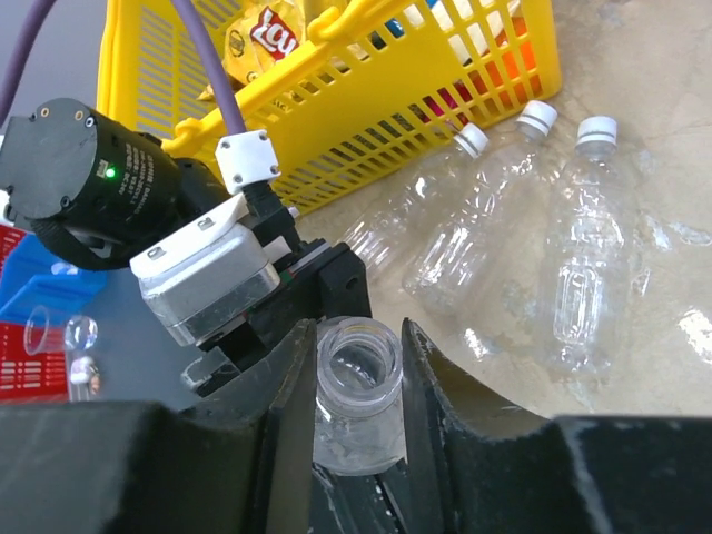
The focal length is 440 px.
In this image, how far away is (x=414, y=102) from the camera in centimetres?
39.4

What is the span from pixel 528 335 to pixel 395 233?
187mm

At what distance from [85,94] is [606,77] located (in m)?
0.693

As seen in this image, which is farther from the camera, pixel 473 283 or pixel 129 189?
pixel 473 283

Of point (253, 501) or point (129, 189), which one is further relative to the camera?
point (129, 189)

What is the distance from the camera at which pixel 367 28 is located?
0.282 metres

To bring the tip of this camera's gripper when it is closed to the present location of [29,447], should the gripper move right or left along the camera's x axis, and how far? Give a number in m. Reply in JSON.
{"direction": "left", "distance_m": 0.024}

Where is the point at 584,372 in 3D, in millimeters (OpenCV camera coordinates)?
(188, 84, 371)

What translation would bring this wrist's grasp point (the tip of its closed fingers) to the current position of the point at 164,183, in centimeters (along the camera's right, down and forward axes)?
(-9.8, -6.3, 6.5)

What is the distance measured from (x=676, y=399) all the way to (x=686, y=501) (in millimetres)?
381

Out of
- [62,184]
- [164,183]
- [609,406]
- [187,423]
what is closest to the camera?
[187,423]

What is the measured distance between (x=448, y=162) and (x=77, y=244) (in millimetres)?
375

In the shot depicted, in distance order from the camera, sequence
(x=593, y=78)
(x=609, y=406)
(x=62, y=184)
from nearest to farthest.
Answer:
(x=62, y=184)
(x=609, y=406)
(x=593, y=78)

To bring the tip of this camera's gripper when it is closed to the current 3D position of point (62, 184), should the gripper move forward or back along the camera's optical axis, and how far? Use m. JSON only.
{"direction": "forward", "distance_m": 0.031}

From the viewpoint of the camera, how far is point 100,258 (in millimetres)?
213

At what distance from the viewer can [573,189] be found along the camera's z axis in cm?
40.5

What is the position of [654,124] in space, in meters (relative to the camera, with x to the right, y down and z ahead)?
(0.253, -0.131, 0.378)

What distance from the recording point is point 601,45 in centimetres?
41.7

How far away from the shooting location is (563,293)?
0.393m

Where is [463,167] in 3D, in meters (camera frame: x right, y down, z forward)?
(0.106, -0.115, 0.471)

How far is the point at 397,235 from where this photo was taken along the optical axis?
0.505 metres

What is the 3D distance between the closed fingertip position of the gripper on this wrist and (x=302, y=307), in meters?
0.078

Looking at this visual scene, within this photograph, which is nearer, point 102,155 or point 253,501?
point 253,501

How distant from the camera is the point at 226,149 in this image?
0.516ft

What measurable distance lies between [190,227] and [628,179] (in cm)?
37.4

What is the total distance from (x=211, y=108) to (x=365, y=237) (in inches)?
10.48

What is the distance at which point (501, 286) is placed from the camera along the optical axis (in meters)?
0.427
